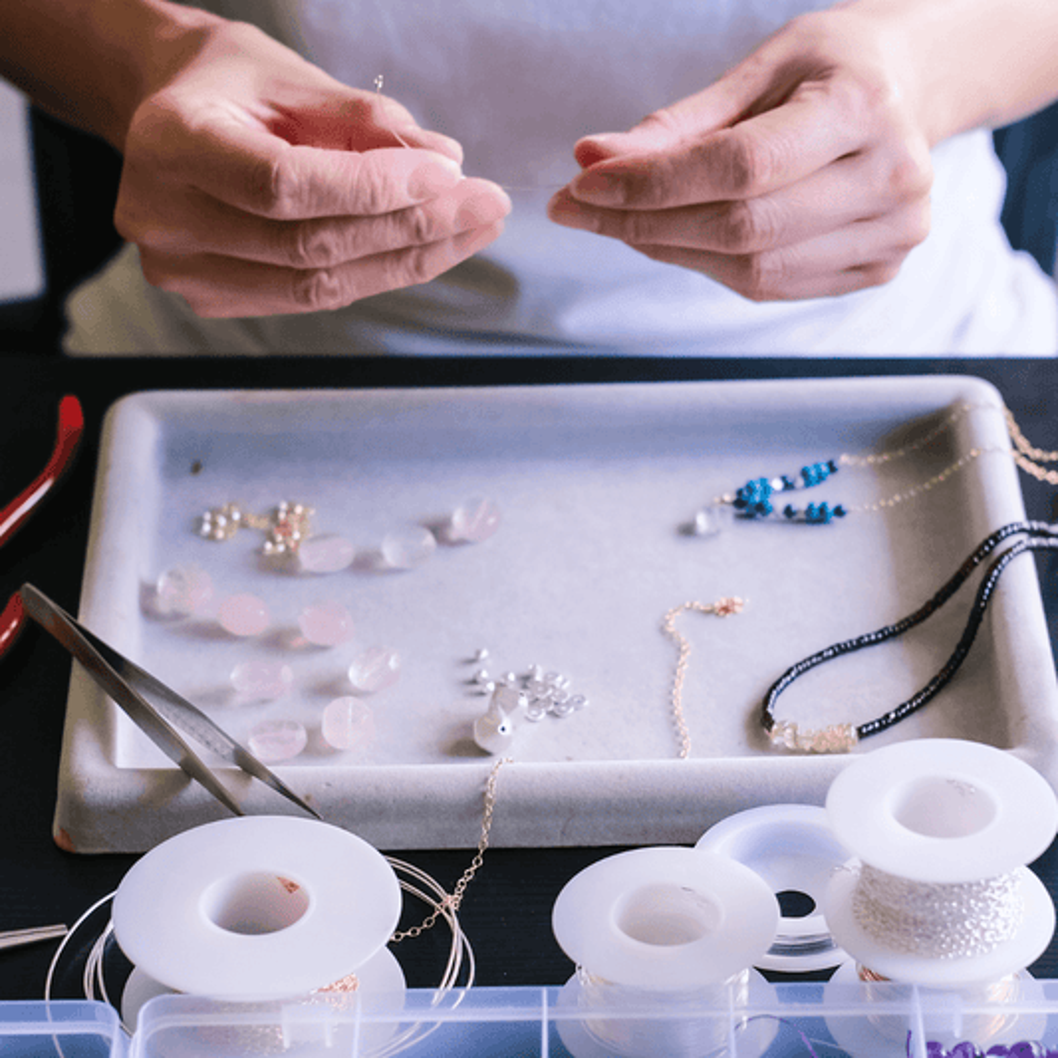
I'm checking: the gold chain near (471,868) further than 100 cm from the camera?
No
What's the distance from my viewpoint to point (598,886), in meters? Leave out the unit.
0.474
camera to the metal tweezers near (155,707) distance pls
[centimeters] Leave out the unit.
55.5
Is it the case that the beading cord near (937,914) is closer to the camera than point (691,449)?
Yes
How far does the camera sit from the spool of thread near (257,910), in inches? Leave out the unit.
19.0
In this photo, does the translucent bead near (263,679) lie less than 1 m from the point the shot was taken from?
Yes
